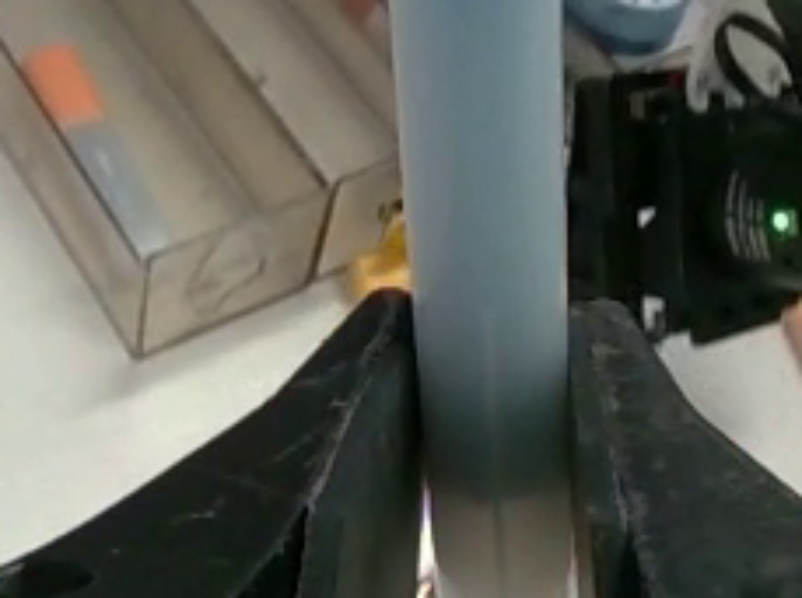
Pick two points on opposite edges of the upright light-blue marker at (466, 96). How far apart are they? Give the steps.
Actual size: about 1.4 cm
Edge pixels: (397, 102), (562, 90)
Size in pixels = sqrt((562 - 397)^2 + (102 - 90)^2) = 165 px
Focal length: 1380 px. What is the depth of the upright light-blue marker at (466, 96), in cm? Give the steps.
Distance from the camera = focal length * actual size / size in pixels = 1380 * 1.4 / 165 = 11.7 cm
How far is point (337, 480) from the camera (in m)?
0.09
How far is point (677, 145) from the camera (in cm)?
46.0
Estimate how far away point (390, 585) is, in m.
0.07
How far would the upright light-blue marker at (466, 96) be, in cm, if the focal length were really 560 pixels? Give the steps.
Distance from the camera = focal length * actual size / size in pixels = 560 * 1.4 / 165 = 4.8 cm
